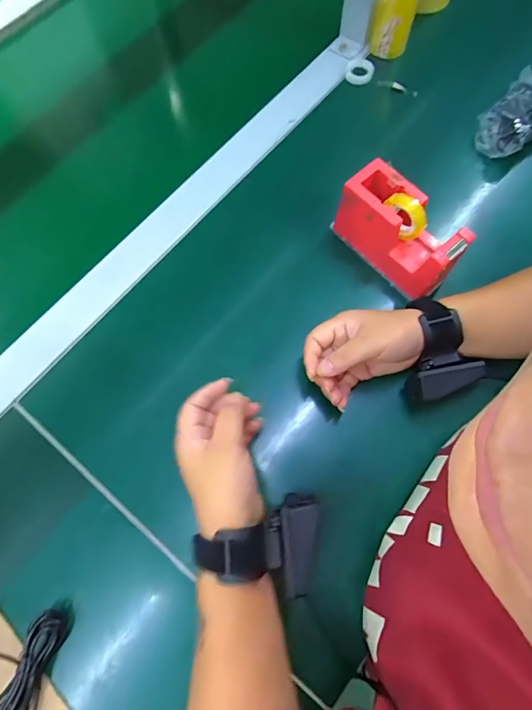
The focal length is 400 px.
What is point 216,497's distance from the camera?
28.0 centimetres

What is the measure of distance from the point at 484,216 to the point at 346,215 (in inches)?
7.09

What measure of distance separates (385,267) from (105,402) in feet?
1.30

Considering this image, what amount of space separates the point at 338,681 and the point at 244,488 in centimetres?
18.2

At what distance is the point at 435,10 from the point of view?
52.7 cm

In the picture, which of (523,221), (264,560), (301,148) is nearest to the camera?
(264,560)

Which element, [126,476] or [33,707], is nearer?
[33,707]

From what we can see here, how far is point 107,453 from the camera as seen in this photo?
543mm

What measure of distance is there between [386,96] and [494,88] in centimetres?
28.6

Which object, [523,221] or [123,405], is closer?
[523,221]

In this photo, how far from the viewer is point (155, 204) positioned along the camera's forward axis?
3.033ft

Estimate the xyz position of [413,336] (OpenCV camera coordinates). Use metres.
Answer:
(0.128, -0.016, 0.348)

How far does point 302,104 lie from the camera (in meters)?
0.51

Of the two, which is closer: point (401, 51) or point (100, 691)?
point (100, 691)

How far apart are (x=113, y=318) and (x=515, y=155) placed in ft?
1.70

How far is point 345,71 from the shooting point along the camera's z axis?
0.52m

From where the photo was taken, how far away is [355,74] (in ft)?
1.70

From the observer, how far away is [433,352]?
36.9 cm

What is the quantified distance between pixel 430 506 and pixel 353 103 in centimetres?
48.9

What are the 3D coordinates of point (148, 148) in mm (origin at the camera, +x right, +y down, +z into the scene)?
(-241, -425, 826)

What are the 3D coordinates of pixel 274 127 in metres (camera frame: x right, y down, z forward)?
(0.010, -0.284, 0.502)

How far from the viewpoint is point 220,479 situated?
282mm

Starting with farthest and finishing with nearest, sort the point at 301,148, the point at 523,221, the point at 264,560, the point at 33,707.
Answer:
the point at 301,148
the point at 523,221
the point at 33,707
the point at 264,560
